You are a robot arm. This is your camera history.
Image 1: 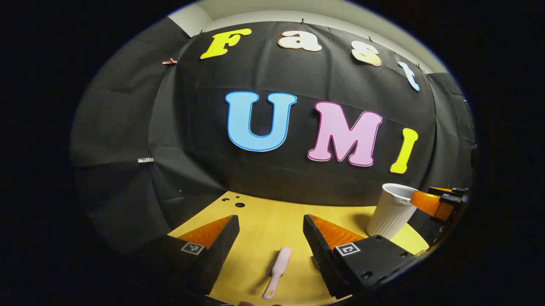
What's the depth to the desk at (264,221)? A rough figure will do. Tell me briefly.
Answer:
That's 0.51 m.
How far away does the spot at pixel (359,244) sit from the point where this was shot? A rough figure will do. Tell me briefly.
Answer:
Depth: 0.06 m.
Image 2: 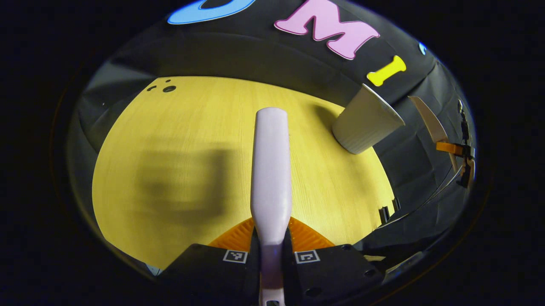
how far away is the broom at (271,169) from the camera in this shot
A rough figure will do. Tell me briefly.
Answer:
Its depth is about 0.11 m.
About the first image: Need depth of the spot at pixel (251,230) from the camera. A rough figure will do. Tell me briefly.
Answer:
About 0.44 m.
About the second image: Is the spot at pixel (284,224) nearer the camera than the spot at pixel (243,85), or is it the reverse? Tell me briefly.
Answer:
Looks like the spot at pixel (284,224).
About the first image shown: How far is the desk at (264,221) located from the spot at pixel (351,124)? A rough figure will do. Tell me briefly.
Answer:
It's about 0.60 m.
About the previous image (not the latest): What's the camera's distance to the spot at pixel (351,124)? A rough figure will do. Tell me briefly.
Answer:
Looks like 0.51 m.
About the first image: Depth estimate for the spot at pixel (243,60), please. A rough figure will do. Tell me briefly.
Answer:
Roughly 0.47 m.
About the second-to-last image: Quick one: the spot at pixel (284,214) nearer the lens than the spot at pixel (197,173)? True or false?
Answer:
true
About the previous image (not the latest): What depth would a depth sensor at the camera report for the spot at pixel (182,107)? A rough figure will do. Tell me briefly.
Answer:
Roughly 0.58 m from the viewpoint.
